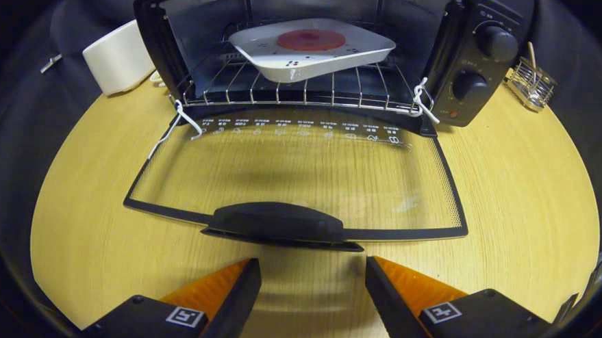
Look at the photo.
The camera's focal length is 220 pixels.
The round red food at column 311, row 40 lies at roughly 20.3 cm from the camera.
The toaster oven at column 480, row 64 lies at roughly 12.6 cm from the camera.
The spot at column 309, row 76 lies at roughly 16.9 cm from the camera.
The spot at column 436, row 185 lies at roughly 18.7 cm from the camera.
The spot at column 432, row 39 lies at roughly 13.7 cm from the camera.
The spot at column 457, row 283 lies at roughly 13.0 cm from the camera.
